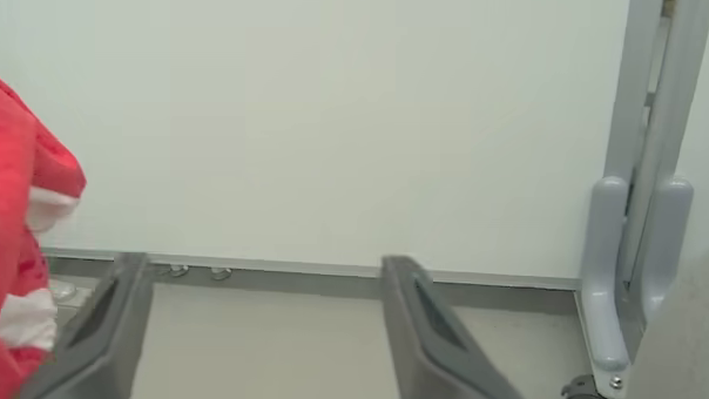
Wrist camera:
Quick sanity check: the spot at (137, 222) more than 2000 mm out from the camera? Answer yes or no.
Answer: No
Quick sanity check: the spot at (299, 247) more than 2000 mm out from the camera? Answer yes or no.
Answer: No
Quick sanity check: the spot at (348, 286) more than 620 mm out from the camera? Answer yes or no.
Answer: Yes
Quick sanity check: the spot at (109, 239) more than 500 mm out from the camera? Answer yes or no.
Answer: Yes
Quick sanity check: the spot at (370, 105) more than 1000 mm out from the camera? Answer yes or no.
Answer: No
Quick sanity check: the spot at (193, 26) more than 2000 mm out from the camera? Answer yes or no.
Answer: No
